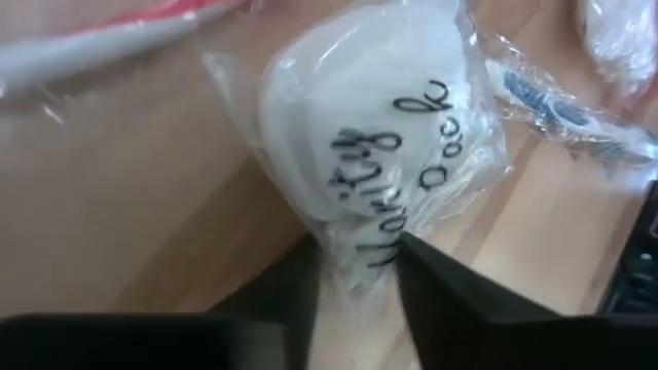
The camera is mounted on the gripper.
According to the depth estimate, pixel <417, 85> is 89 millimeters from the camera.
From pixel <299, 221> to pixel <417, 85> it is 56 millimeters.
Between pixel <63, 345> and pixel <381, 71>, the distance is 81 millimeters.
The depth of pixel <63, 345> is 34 millimeters.
